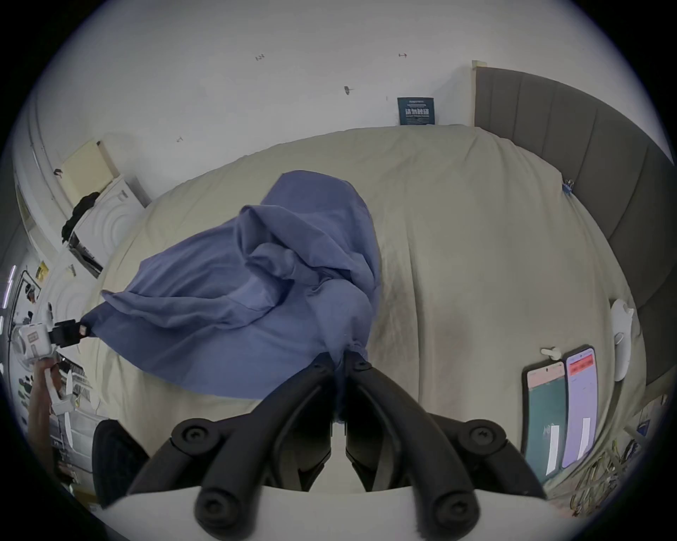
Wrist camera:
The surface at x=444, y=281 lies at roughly 23.0 centimeters from the camera.
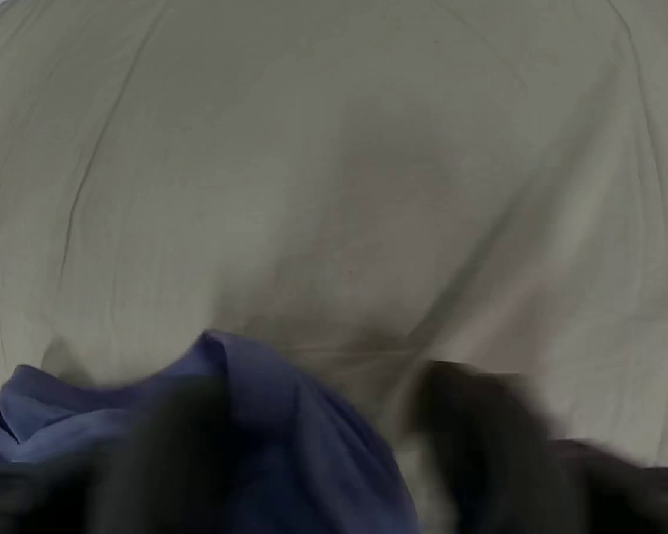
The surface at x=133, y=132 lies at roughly 15.4 centimeters from the camera.
